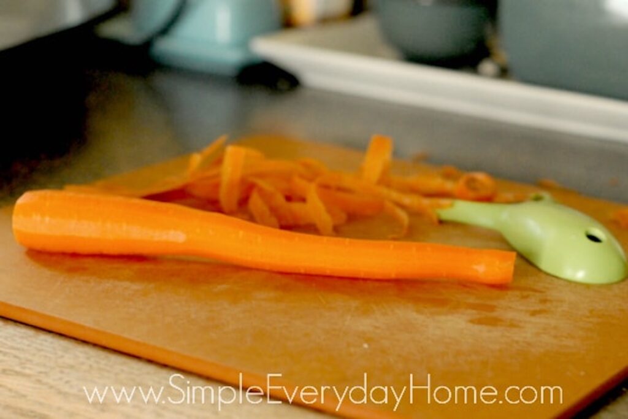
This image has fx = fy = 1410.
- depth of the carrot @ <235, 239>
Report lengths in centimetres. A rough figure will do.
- 53 centimeters
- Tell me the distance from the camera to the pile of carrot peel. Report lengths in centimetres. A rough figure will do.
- 59 centimeters
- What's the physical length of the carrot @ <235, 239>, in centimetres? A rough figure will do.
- 19 centimeters
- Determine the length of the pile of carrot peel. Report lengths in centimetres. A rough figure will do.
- 18 centimeters
